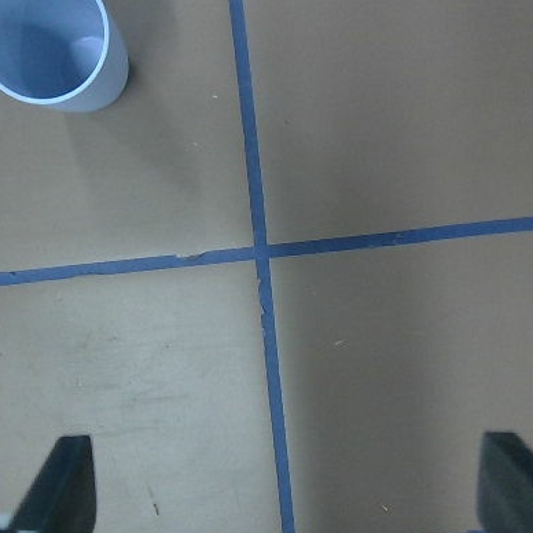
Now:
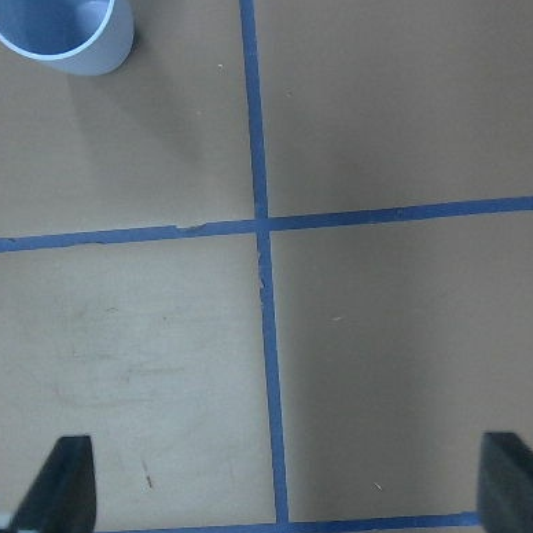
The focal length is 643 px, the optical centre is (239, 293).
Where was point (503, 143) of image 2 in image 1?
[499, 165]
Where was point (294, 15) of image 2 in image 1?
[288, 44]
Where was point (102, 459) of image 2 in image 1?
[107, 488]
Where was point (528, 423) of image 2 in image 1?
[532, 442]
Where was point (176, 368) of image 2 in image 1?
[180, 396]
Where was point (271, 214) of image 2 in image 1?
[270, 242]
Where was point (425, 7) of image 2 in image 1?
[417, 32]
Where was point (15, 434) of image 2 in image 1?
[22, 466]
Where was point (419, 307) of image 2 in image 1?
[420, 329]
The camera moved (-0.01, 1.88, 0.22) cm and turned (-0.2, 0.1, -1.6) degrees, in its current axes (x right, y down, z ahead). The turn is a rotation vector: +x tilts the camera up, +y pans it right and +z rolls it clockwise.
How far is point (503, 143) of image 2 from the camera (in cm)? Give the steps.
Match in image 1: (499, 165)
Lens distortion: small
Corrected for the turn = (499, 165) rotated by (0.2, -0.1, 1.6) degrees = (501, 170)
Disparity in y = 170 - 143 = 27 px
Pixels from centre = 170 - 293 = -123 px
Depth = (focal length * move down - pixels from centre * move ahead) / disparity = (643 * 1.88 - (-123) * 0.22) / 27 = (1208.84 - (-27.06)) / 27 = 1235.9 / 27 = 45.8 cm
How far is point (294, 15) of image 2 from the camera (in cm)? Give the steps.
Match in image 1: (288, 44)
Lens distortion: small
Corrected for the turn = (288, 44) rotated by (0.2, -0.1, 1.6) degrees = (294, 43)
Disparity in y = 43 - 15 = 28 px
Pixels from centre = 43 - 293 = -250 px
Depth = (focal length * move down - pixels from centre * move ahead) / disparity = (643 * 1.88 - (-250) * 0.22) / 28 = (1208.84 - (-55)) / 28 = 1263.84 / 28 = 45.1 cm
